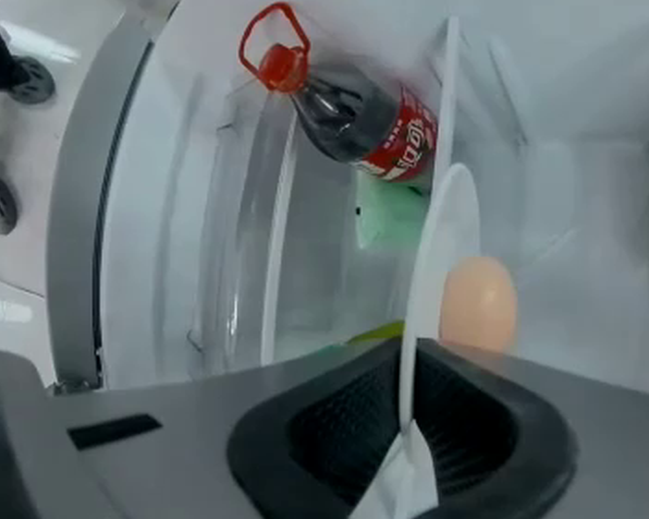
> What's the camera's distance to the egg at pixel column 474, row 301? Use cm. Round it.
Maybe 12 cm.
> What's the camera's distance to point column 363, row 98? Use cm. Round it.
Maybe 22 cm.
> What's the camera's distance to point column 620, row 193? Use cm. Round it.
Maybe 23 cm.
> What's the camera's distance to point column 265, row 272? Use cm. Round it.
Maybe 29 cm.
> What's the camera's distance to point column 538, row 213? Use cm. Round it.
Maybe 32 cm.
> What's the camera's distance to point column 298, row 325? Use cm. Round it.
Maybe 50 cm.
